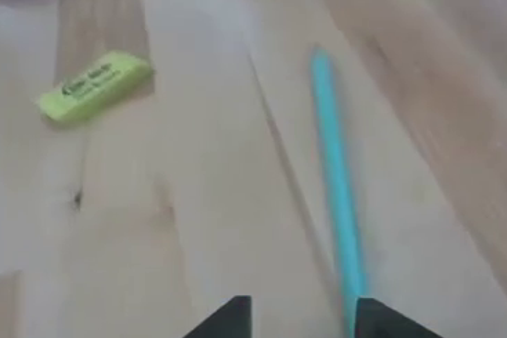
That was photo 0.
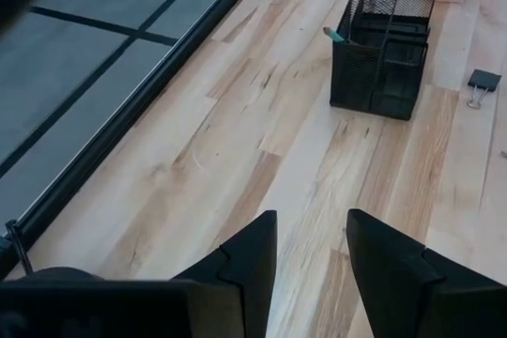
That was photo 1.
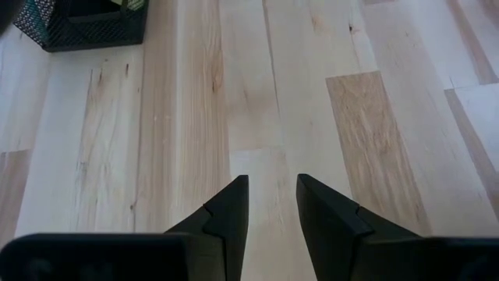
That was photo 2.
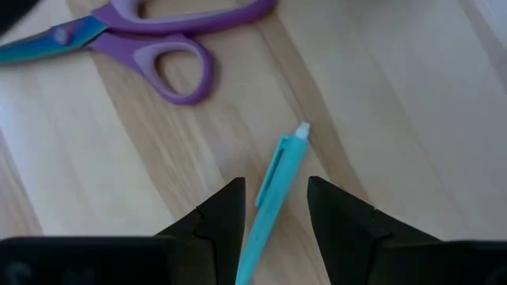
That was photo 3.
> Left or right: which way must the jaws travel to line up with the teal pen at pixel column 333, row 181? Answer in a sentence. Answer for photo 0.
Measured against the claw, the teal pen at pixel column 333, row 181 lies right.
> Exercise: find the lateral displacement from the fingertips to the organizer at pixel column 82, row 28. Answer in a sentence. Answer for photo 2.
With respect to the gripper tips, the lateral displacement of the organizer at pixel column 82, row 28 is 16.9 cm to the left.
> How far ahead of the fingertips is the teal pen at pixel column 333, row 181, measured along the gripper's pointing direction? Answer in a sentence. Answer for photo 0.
Measured along the approach axis, the fingertips are short of the teal pen at pixel column 333, row 181 by 5.4 cm.
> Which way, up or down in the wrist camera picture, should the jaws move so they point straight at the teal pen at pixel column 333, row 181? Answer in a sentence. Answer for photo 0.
In the wrist camera image, pointing straight at the teal pen at pixel column 333, row 181 requires the gripper to move up.
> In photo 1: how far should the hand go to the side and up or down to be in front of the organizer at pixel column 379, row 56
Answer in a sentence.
In the wrist camera view, aligning the jaws with the organizer at pixel column 379, row 56 takes a move of 8.8 cm to the right and 6.1 cm up.
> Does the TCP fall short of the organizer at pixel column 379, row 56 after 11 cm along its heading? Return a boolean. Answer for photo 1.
True
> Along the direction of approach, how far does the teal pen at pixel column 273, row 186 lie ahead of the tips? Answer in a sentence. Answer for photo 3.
The forward distance from the fingertips along the gripper's axis to the teal pen at pixel column 273, row 186 is 1.5 cm.
